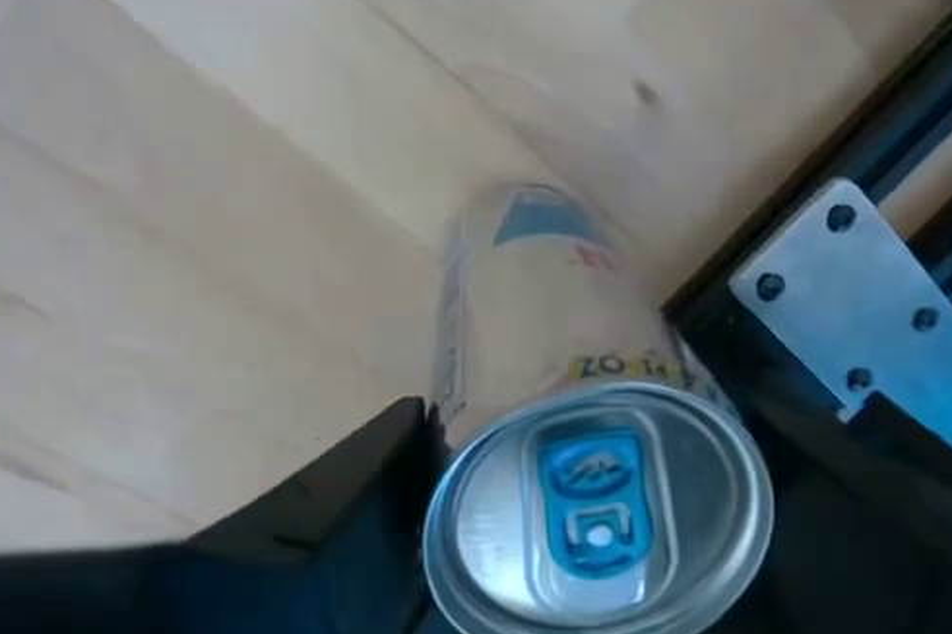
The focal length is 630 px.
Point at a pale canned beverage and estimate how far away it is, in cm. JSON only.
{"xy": [600, 520], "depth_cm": 8.6}
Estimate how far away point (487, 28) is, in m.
0.186
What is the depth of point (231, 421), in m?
0.223
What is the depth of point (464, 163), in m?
0.200
